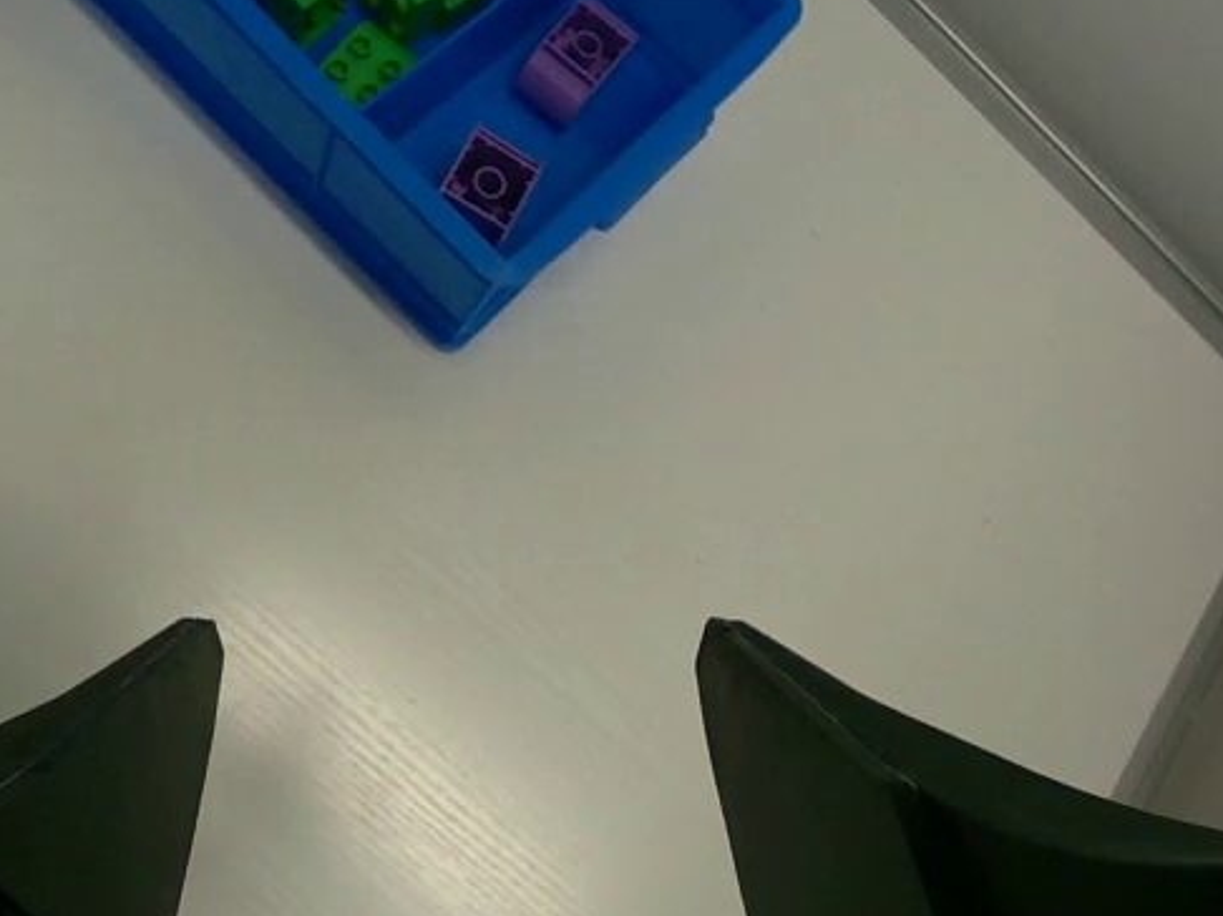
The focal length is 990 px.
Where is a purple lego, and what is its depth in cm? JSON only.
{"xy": [590, 44], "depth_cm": 44.8}
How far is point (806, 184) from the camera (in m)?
0.493
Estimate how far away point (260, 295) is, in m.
0.406
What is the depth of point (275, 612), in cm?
38.1
